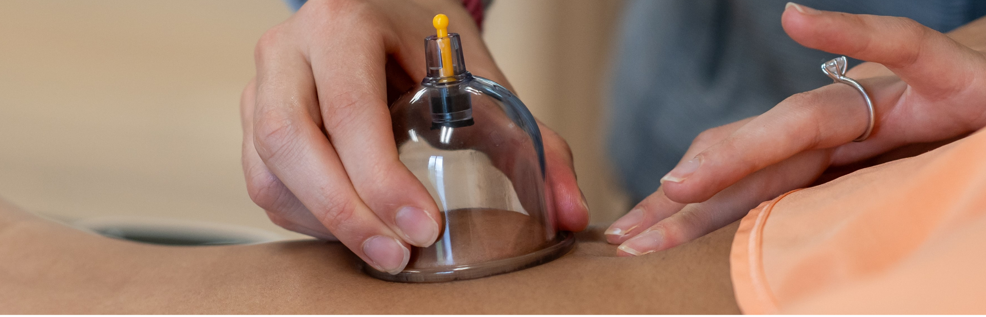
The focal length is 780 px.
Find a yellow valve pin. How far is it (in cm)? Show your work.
Pixel: (444, 43)
Endpoints: (440, 14), (447, 76)
Size in pixels = √((447 - 440)² + (76 - 14)²) = 62 px
Actual size ≈ 1.8 cm
Depth = focal length × actual size / size in pixels = 780 × 1.8 / 62 = 22.6 cm
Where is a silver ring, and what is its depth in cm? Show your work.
Pixel: (841, 77)
Endpoints: (832, 59), (872, 132)
Size in pixels = √((872 - 832)² + (132 - 59)²) = 83 px
Actual size ≈ 2.4 cm
Depth = focal length × actual size / size in pixels = 780 × 2.4 / 83 = 22.6 cm
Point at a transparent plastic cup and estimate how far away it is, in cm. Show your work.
Pixel: (473, 176)
Endpoints: (440, 37), (499, 272)
Size in pixels = √((499 - 440)² + (272 - 37)²) = 242 px
Actual size ≈ 6.8 cm
Depth = focal length × actual size / size in pixels = 780 × 6.8 / 242 = 21.9 cm
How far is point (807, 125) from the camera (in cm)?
21.6
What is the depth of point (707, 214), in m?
0.228
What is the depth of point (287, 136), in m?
0.220
